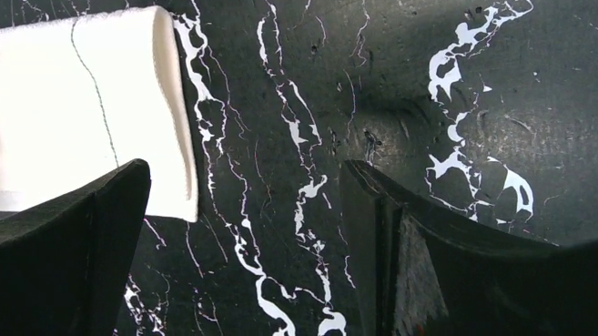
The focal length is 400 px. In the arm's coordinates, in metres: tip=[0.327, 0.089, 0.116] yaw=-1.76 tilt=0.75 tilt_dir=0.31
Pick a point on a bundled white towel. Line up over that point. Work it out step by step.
Bundled white towel: pixel (54, 98)
Spot straight below the gripper: (317, 114)
Gap right in the image ≈ -0.208 m
Gap up in the image ≈ -0.002 m
Image right, in the arm's axes = (cos(yaw), sin(yaw)) = (cos(-1.76), sin(-1.76)) = (-0.188, -0.982)
Image up, in the arm's axes = (-sin(yaw), cos(yaw)) = (0.982, -0.188)
Move = gap right × image right + gap up × image up = -0.208 × (-0.188, -0.982) + (-0.002) × (0.982, -0.188) = (0.037, 0.205) m
Goal = tip + move = (0.327, 0.089) + (0.037, 0.205) = (0.364, 0.294) m
Length of the move = √(0.037² + 0.205²) = 0.208 m
Lined up already (within 0.02 m)? 0.208 ≥ 0.02, so no
